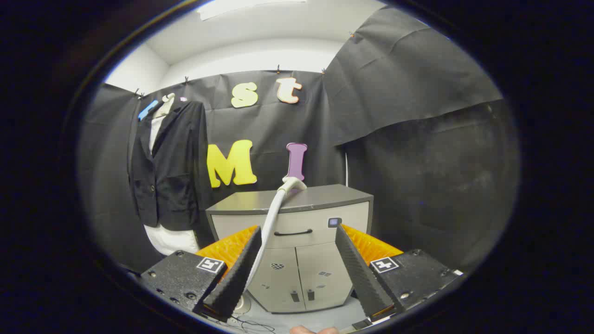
Question: Can you tell how far the dark handle at (293, 232) is from the camera?
a) 107 millimeters
b) 395 millimeters
c) 206 millimeters
d) 56 millimeters
Answer: b

Question: Tell me the distance from the camera to the grey cabinet at (320, 197).
a) 1459 millimeters
b) 478 millimeters
c) 835 millimeters
Answer: b

Question: Please report the distance between the lens and the spot at pixel (324, 111).
a) 427 millimeters
b) 654 millimeters
c) 1003 millimeters
d) 278 millimeters
Answer: c

Question: am i right that the spot at pixel (175, 156) is further from camera than the spot at pixel (254, 100)
a) Yes
b) No
Answer: b

Question: Need depth of the spot at pixel (356, 190) from the camera.
a) 1121 millimeters
b) 515 millimeters
Answer: b

Question: what depth is the spot at pixel (300, 216) at
a) 95 millimeters
b) 805 millimeters
c) 395 millimeters
d) 194 millimeters
Answer: c

Question: At what distance from the camera does the spot at pixel (182, 197) appear?
a) 180 millimeters
b) 388 millimeters
Answer: b

